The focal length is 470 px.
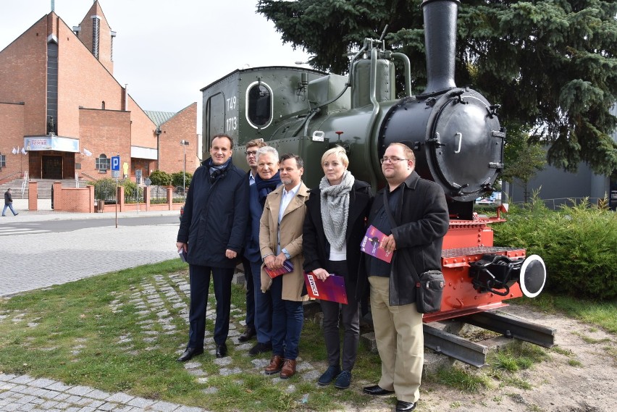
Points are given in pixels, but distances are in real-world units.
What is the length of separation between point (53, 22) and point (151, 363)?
43.4 meters

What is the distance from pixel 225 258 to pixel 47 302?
145 inches

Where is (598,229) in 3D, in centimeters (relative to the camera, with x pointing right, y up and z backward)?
(361, -29, -582)

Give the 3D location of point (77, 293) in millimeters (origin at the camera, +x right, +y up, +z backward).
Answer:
(-3397, -1291, -6887)

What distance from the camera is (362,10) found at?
9828 mm

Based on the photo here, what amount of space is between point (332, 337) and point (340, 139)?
2130mm

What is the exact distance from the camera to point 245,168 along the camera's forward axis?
5957 millimetres

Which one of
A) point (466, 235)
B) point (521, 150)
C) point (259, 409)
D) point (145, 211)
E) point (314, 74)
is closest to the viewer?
point (259, 409)

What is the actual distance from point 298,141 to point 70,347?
3002 millimetres

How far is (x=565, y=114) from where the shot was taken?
33.0 ft

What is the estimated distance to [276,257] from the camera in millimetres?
3723

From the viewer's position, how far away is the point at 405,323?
10.4 feet

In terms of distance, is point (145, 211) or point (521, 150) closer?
point (521, 150)

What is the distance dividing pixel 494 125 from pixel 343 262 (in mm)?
2176

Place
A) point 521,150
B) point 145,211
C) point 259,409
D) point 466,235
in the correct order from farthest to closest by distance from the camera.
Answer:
point 145,211
point 521,150
point 466,235
point 259,409

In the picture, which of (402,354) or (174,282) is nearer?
(402,354)

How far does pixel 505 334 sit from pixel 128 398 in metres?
3.18

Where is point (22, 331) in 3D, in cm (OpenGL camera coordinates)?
(-310, -136, -506)

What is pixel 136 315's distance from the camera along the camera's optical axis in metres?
5.65

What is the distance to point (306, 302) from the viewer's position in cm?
536

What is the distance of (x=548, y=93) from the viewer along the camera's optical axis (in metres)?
10.1

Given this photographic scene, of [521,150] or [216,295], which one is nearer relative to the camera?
[216,295]

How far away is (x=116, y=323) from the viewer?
532cm
